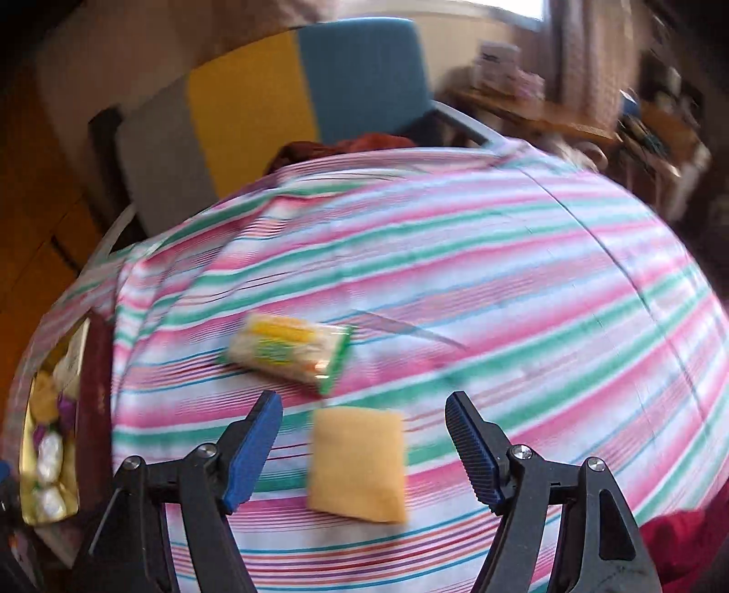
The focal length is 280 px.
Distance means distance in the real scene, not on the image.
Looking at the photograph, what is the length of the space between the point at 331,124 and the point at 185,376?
30.97 inches

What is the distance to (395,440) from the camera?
0.476 feet

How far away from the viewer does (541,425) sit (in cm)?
15.8

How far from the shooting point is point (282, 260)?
0.972ft

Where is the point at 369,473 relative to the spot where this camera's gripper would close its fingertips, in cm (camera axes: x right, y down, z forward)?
(0.2, 4.5, 0.3)

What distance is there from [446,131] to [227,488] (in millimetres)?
978

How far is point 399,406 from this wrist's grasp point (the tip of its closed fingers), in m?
0.068

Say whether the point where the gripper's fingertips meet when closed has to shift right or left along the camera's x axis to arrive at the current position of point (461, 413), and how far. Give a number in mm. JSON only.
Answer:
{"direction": "right", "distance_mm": 36}

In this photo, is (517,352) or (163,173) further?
(163,173)

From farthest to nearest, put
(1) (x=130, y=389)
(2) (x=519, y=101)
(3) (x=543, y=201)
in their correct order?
(2) (x=519, y=101) > (3) (x=543, y=201) > (1) (x=130, y=389)

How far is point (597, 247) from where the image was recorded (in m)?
0.245

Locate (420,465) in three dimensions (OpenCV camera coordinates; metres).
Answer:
(0.037, 0.094, 0.160)

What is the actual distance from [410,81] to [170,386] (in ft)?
3.040

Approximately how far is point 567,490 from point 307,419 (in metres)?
0.170

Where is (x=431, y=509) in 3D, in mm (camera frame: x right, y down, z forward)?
(43, 118, 141)

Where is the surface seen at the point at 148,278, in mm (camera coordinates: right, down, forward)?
(-334, -64, 341)

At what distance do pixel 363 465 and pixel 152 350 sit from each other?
0.254 metres

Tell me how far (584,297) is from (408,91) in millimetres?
785

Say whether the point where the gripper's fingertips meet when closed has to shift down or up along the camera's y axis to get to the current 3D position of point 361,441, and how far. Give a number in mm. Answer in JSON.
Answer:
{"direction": "down", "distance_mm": 30}

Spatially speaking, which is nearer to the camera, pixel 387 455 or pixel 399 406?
pixel 387 455

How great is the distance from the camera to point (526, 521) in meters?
0.044

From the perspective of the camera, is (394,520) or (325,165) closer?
(394,520)

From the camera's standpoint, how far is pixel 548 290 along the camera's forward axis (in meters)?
0.223

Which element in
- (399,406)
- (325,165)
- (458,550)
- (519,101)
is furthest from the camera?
(519,101)

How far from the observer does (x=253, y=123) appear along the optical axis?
25.39 inches

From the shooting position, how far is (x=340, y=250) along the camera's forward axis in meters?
0.292

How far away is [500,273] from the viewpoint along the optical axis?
0.243 m
